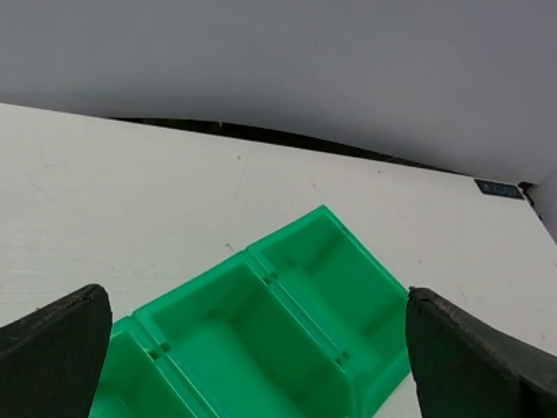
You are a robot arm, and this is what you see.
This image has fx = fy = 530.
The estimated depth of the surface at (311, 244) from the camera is 537 mm.
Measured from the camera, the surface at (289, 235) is 494 mm away.
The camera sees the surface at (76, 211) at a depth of 506 mm.
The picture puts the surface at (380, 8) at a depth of 632 mm.
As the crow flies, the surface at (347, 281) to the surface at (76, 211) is 275 mm.
